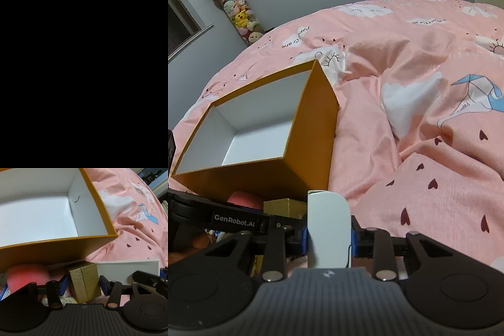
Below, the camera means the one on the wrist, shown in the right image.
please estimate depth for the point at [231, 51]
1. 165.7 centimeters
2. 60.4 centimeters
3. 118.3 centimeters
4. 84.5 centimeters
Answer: 1.
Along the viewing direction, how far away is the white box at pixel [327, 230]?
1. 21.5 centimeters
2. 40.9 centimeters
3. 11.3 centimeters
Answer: 3.
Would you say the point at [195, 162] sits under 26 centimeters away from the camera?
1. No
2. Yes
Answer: 1.
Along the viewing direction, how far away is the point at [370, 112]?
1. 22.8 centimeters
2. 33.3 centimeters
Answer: 2.
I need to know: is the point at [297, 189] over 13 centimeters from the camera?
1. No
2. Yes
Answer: 2.
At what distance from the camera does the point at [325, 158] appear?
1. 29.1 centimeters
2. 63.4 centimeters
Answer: 1.
